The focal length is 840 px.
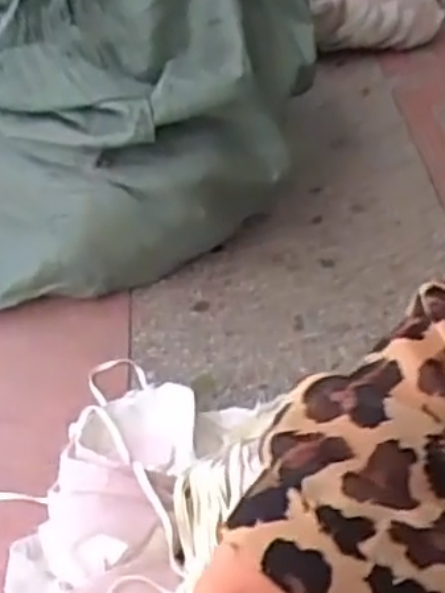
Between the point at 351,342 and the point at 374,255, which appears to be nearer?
the point at 351,342

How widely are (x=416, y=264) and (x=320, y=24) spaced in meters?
0.658

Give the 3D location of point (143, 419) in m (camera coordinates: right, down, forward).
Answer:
(-0.099, 0.153, 1.033)

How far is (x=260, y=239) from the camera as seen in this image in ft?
4.632

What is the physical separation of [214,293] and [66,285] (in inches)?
9.05

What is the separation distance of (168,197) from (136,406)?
0.959 feet

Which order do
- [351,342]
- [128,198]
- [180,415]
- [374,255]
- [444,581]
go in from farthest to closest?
[374,255], [351,342], [128,198], [180,415], [444,581]

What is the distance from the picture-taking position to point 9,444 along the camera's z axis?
1.082m

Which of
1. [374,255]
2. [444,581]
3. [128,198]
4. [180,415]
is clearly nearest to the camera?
[444,581]

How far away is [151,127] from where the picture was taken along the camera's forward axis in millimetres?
1055

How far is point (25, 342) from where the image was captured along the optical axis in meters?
1.205

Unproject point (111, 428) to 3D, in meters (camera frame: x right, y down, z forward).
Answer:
(-0.134, 0.160, 1.004)

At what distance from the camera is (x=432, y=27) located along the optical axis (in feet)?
6.144

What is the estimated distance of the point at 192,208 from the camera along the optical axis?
115.8cm

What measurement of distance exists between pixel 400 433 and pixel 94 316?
40.61 inches

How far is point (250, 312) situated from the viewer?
128.5cm

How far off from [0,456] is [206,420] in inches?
10.65

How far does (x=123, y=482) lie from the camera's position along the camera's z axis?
2.791 ft

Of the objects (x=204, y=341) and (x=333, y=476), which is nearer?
(x=333, y=476)

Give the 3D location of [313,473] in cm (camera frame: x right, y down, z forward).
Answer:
(2.9, 5.7, 26.9)

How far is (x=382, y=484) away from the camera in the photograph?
0.266 meters

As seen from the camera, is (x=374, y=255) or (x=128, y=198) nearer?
(x=128, y=198)

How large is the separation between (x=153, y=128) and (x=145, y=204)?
0.119 m
